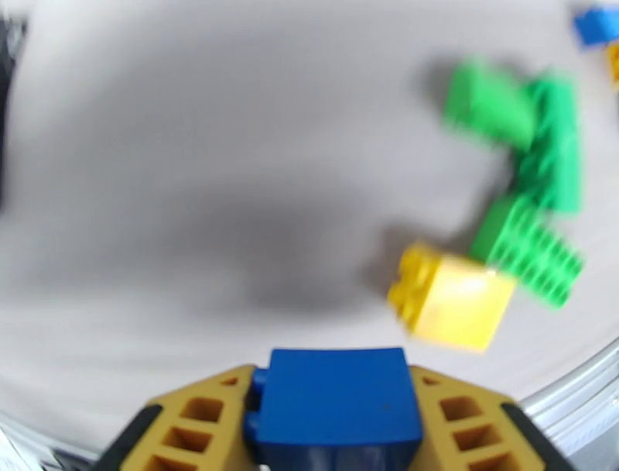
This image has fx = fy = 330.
Distance, the blue lego @ [334, 403] to the yellow lego @ [448, 298]? Answer: About 6.5 cm apart.
Depth of the yellow lego @ [448, 298] from the viewer? Answer: I'd estimate 11.1 cm.
Point [369, 409] is how far from the camera? Answer: 6.3 cm.
Please determine whether point [396, 403] is closer to the camera than point [504, 318]. Answer: yes
Can you tell how far point [514, 97] is from the camera? Answer: It's about 10.7 cm away.
Along the viewing direction, how far away is the blue lego @ [334, 403]? Answer: The camera is 6.5 cm from the blue lego @ [334, 403].
Say the depth of point [515, 201]. Answer: Depth: 12.0 cm.
